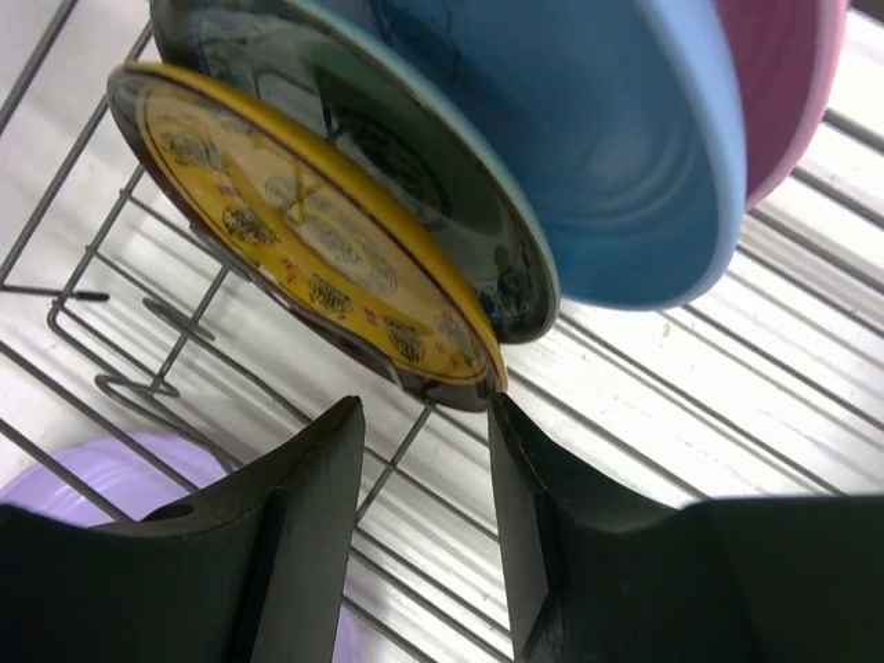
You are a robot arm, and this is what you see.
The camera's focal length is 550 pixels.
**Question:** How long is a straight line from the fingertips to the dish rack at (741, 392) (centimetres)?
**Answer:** The gap between the jaw tips and the dish rack is about 15.8 cm.

